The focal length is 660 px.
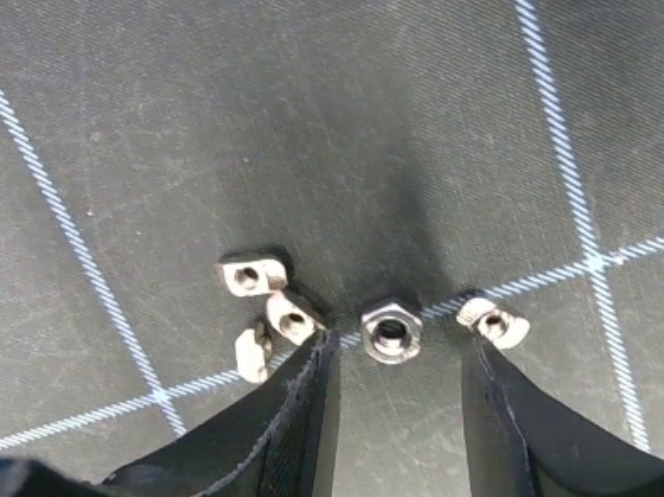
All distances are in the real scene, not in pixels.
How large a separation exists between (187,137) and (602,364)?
4.17 inches

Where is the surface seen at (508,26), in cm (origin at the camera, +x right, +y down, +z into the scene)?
(3.4, -4.3, 12.7)

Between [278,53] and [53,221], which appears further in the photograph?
[53,221]

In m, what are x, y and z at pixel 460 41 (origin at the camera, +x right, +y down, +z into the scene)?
(0.026, -0.041, 0.130)

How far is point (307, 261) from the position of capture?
15.1cm

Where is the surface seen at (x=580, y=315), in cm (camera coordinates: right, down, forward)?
(5.6, 1.5, 14.4)

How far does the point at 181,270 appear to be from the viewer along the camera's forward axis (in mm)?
157

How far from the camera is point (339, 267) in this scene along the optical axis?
0.150 metres

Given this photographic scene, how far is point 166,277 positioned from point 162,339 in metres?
0.016

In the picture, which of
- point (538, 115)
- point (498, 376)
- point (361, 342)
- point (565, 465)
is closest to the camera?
point (565, 465)

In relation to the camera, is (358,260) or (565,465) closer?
(565,465)

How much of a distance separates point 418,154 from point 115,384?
0.311ft

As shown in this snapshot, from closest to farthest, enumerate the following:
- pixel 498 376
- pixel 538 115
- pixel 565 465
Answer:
pixel 565 465, pixel 498 376, pixel 538 115

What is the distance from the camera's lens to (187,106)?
0.144 meters

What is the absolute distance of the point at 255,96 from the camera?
0.141 m

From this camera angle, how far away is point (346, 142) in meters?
0.140

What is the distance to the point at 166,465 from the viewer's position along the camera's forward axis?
77 mm

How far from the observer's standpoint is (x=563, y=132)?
0.433ft

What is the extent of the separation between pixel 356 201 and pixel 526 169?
37mm

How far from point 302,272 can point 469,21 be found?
64 mm

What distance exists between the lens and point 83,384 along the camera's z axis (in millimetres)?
172

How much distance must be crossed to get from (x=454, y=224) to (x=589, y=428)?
0.064m

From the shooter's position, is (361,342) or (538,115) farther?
(361,342)
